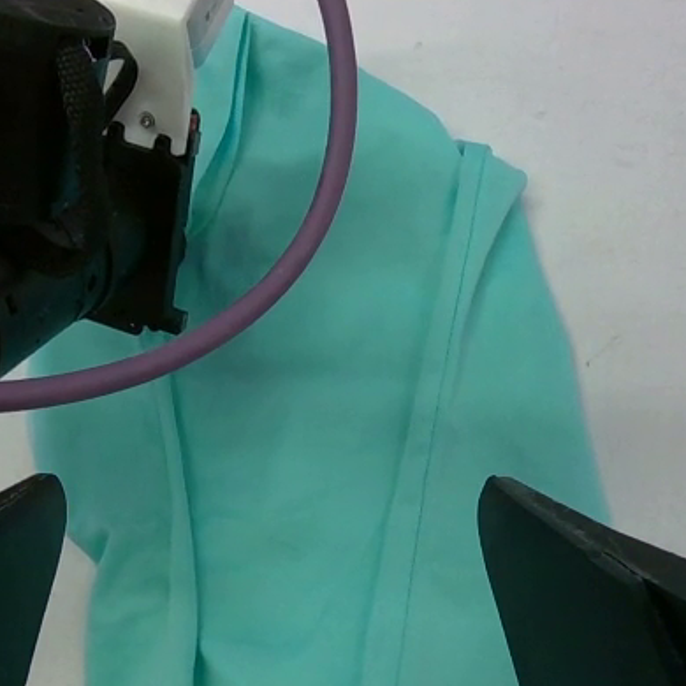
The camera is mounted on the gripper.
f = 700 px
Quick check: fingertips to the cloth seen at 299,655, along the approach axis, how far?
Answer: 3.1 centimeters or so.
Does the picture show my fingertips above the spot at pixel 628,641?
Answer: Yes.
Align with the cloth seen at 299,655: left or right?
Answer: I'd say right.
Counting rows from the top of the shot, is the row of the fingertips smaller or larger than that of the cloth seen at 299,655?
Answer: The row number is smaller for the fingertips.
